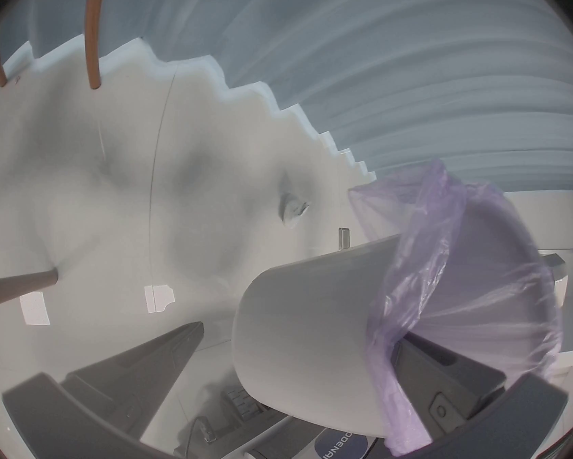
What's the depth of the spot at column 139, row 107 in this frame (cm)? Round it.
30 cm

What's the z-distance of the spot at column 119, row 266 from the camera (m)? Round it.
0.27 m

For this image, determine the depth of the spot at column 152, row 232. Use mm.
330 mm

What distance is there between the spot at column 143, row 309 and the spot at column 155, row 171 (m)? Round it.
0.31 m

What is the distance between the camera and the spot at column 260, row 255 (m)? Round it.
0.53 m

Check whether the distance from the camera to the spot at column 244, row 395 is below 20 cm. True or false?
False

